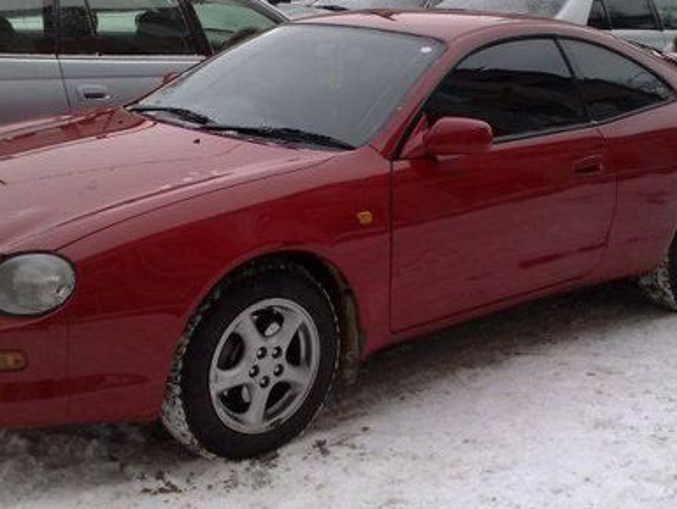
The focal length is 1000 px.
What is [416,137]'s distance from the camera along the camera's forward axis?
3615 millimetres

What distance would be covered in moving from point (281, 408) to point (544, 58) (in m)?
1.91

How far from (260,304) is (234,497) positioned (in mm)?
602

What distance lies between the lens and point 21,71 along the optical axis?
211 inches

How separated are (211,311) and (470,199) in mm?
1149

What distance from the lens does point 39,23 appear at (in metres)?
5.47

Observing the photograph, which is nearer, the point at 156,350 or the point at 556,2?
the point at 156,350

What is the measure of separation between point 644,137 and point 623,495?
1.81 metres

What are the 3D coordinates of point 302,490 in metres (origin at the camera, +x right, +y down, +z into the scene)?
(-0.11, 0.74, 3.21)

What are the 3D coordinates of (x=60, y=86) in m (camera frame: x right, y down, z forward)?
(-1.54, -0.93, 5.50)

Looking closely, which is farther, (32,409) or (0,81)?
(0,81)

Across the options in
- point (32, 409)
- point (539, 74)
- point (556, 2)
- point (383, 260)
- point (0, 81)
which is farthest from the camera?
point (556, 2)

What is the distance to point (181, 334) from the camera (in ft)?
10.0

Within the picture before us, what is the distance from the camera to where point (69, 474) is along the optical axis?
3236mm

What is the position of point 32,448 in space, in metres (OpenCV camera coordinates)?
(-1.02, 0.65, 3.37)

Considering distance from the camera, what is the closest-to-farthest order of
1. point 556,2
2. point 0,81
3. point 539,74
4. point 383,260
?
point 383,260
point 539,74
point 0,81
point 556,2

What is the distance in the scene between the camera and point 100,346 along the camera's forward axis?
294cm

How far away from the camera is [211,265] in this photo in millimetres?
3058

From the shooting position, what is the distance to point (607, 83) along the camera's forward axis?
4.45m

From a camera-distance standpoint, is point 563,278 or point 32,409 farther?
point 563,278

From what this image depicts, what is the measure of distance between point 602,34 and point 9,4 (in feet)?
10.2

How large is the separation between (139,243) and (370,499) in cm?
107

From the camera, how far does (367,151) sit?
140 inches
